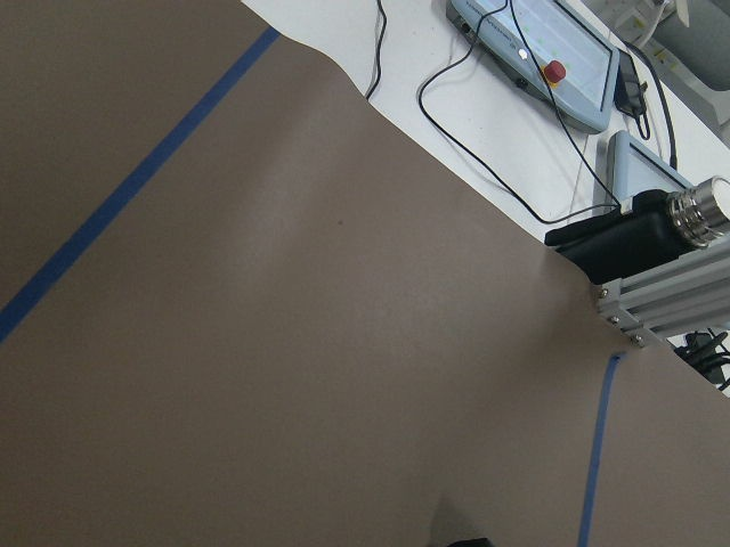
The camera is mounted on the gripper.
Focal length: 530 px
[INFO] deeper object, the spot at 326,237 vs the spot at 509,199: the spot at 509,199
[INFO] est. distance the spot at 67,21 to the spot at 185,31: 3 inches
[INFO] depth of the spot at 459,490: 14 inches
